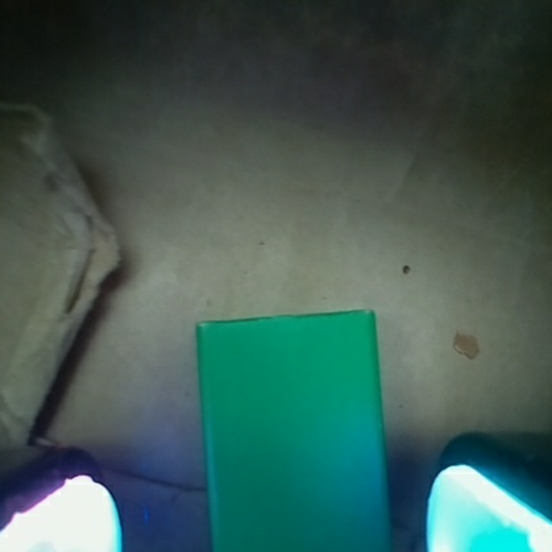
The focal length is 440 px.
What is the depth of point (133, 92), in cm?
7.9
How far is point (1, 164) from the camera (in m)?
0.076
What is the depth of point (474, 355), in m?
0.086
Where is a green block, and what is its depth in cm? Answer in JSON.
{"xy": [289, 382], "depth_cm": 6.9}
